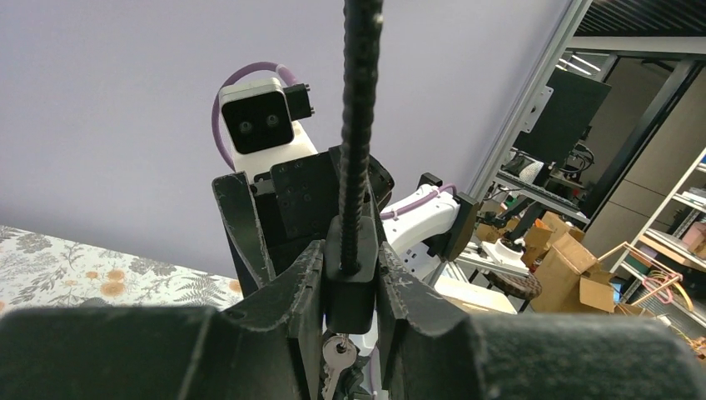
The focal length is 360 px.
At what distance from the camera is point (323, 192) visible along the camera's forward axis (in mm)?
232

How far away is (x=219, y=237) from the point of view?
0.81 metres

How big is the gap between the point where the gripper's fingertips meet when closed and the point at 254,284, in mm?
92

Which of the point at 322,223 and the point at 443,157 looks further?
the point at 443,157

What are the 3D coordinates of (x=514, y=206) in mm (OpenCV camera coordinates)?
(604, 9, 1351)

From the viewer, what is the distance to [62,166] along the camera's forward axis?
714 mm

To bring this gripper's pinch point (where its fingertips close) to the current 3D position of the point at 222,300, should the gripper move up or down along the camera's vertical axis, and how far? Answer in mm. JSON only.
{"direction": "down", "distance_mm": 183}

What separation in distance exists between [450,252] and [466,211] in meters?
0.07

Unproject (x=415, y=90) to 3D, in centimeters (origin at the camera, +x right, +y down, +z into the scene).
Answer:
(12.2, -22.9, 72.4)

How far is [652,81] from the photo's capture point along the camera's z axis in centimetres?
408.1

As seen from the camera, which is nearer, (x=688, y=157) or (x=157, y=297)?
(x=157, y=297)

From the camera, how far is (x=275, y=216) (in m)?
0.24

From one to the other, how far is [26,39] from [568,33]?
99.1 cm

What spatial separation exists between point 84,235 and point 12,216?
13.5cm

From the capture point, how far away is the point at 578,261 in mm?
2879

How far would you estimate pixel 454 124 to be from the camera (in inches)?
30.06

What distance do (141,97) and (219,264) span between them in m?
0.39

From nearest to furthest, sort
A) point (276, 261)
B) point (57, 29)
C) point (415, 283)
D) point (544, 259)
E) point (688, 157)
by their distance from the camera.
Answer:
point (415, 283)
point (276, 261)
point (57, 29)
point (544, 259)
point (688, 157)

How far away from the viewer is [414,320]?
7.0 cm

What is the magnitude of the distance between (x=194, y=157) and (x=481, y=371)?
2.585 feet

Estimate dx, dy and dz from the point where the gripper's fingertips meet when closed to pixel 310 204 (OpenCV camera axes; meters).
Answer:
(-0.027, -0.018, 0.082)

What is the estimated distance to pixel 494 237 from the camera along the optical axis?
153.4cm

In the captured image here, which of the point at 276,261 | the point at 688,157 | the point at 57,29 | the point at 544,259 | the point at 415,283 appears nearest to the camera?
the point at 415,283

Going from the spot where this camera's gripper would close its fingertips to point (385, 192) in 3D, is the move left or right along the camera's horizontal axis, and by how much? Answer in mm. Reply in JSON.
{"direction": "right", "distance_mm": 30}

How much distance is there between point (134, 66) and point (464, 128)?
660 millimetres

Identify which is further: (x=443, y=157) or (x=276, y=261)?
(x=443, y=157)

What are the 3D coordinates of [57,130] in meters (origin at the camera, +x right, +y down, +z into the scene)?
(-0.575, -0.142, 0.685)
